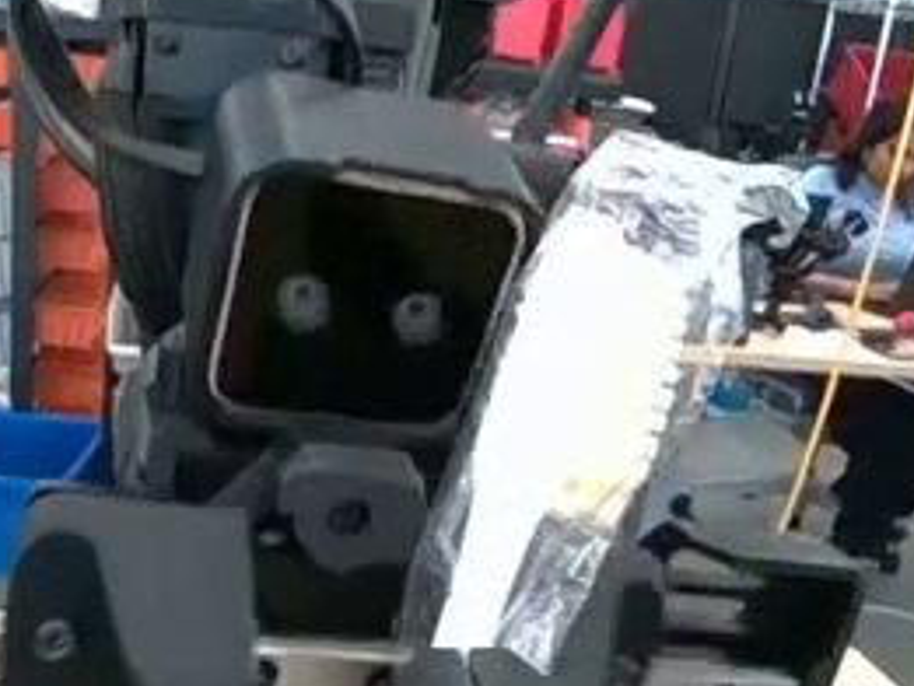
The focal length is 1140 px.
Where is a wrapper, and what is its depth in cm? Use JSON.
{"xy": [635, 288], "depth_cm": 13.4}
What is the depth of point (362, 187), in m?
0.161
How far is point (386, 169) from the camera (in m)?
0.161
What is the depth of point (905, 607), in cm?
295.6
